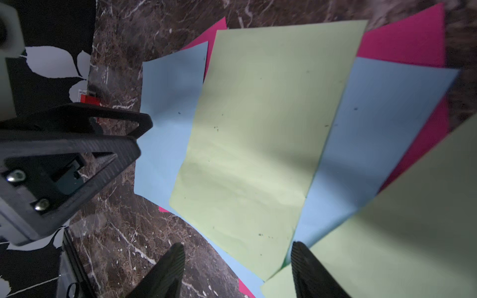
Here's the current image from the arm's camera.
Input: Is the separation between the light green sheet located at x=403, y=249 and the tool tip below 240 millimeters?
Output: Yes
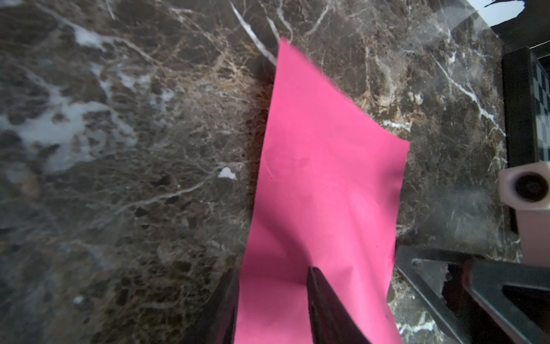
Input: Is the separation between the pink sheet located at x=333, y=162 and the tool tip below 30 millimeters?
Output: No
